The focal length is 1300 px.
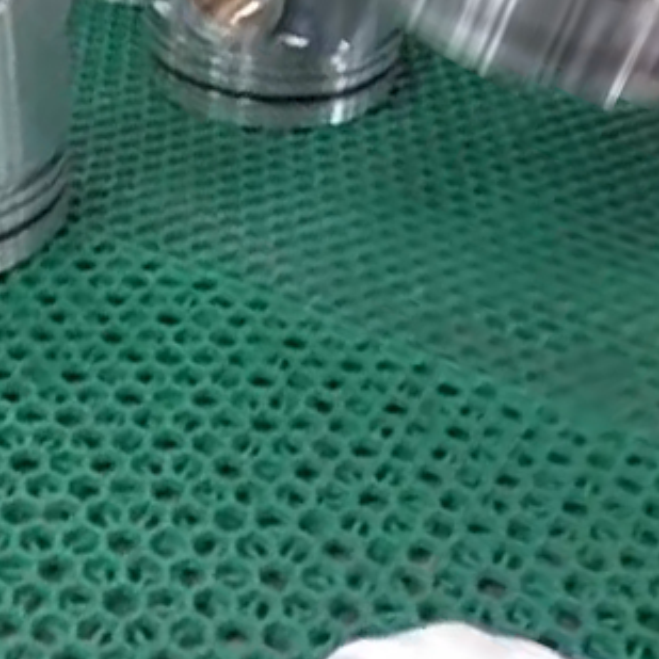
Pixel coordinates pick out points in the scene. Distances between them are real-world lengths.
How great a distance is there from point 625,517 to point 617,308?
113 millimetres

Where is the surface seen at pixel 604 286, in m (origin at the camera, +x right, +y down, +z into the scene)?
(0.101, -0.015, 0.495)

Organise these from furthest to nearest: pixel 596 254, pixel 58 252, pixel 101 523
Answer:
pixel 596 254
pixel 58 252
pixel 101 523

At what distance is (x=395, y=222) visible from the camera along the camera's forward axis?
1.683 ft

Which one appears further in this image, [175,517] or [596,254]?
[596,254]

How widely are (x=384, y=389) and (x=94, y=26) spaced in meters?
0.277

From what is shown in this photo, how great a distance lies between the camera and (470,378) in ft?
1.418

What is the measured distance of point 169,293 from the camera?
44.8 cm

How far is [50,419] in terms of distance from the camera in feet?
1.288

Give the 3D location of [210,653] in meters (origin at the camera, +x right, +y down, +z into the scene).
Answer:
(-0.031, 0.084, 0.332)

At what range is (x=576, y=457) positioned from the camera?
40.8cm

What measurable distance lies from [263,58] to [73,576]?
0.877ft

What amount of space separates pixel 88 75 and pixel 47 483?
0.895ft

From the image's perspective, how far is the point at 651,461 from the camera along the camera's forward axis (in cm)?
40.9

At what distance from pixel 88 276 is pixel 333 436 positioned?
0.367 ft

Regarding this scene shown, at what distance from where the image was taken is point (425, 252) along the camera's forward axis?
0.499m

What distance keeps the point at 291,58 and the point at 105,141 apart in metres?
0.084

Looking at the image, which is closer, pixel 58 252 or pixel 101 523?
pixel 101 523

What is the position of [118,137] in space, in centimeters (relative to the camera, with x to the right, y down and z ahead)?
(-8.8, -8.0, 54.0)

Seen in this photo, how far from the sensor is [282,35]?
53.0 cm

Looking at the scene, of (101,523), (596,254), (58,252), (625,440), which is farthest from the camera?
(596,254)

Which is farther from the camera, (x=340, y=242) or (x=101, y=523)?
(x=340, y=242)

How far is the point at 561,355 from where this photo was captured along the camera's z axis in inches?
17.89
